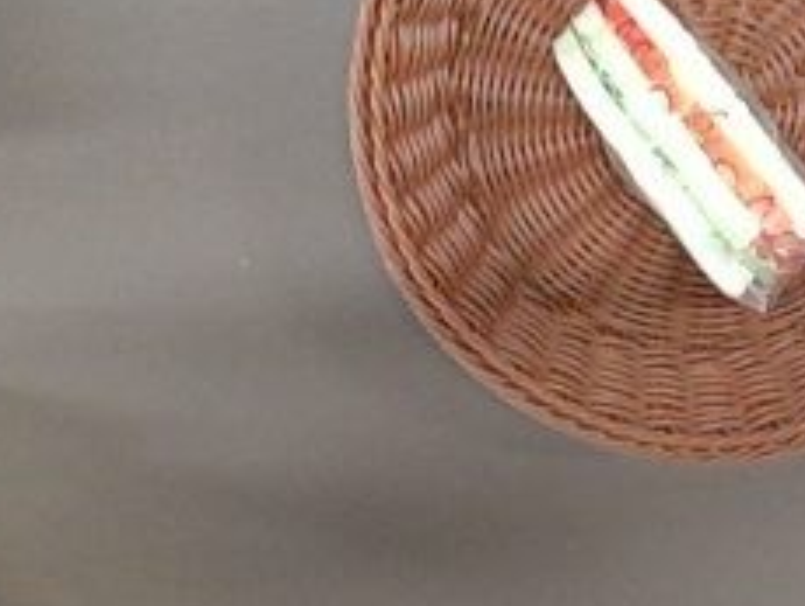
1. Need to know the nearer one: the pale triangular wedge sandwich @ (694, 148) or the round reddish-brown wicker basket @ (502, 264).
pale triangular wedge sandwich
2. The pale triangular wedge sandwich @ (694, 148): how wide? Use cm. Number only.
5.1
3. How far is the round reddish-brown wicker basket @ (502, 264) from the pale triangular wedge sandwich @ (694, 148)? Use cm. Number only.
12.6
